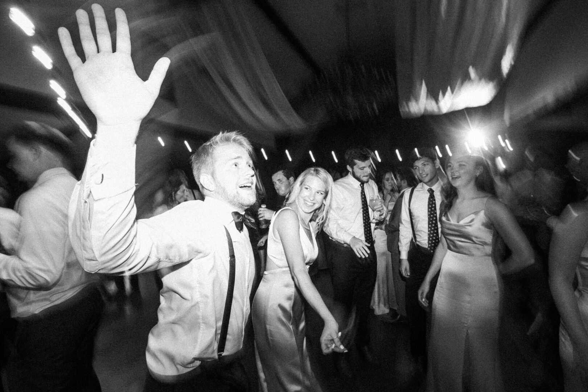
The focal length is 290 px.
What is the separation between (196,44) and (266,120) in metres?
4.64

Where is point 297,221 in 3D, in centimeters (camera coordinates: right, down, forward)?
(2, 16, 180)

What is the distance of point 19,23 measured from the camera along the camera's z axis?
2.99m

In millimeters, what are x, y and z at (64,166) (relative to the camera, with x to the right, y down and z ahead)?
(-1474, -187, 1873)

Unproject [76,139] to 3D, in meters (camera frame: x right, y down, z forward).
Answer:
(-3.88, -1.00, 5.21)

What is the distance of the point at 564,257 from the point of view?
1.37 meters

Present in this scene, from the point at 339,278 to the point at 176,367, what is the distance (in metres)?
2.12

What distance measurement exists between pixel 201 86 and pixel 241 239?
5980mm

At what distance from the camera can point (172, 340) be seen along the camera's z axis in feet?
3.64

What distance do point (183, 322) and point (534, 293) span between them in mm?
3634

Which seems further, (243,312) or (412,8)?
(412,8)

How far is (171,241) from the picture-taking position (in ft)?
3.32

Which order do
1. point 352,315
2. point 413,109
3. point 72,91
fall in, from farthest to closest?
point 413,109 → point 72,91 → point 352,315

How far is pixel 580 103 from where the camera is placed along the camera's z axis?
13.0 ft

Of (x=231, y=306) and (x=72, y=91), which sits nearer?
(x=231, y=306)

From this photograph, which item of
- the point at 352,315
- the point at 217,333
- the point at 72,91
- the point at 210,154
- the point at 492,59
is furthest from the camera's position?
the point at 492,59

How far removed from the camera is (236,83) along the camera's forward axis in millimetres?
6516

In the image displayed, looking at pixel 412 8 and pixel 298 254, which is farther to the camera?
pixel 412 8

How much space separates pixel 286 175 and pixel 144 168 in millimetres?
4951

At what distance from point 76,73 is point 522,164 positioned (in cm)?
699

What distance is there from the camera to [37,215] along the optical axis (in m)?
1.50

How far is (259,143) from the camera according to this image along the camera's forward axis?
1041cm

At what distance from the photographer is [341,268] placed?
299 centimetres
